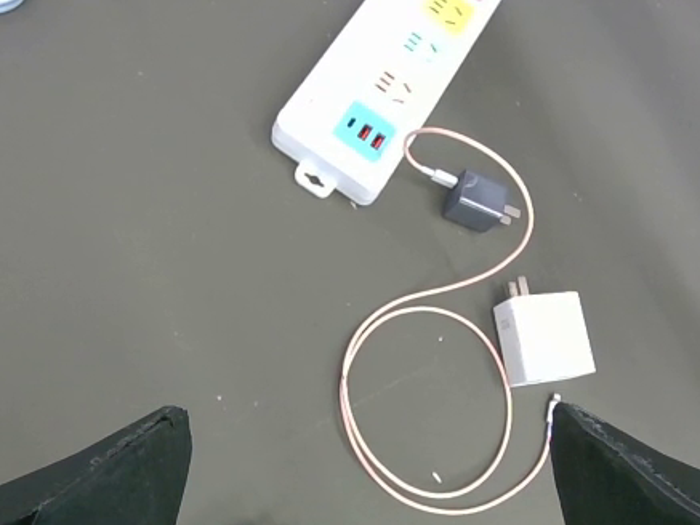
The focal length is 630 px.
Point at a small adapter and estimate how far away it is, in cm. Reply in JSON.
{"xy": [542, 330], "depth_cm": 40.9}
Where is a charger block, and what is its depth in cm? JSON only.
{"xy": [390, 66], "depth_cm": 41.8}
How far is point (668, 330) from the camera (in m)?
0.479
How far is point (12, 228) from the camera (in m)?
0.351
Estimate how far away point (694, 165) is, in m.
0.528
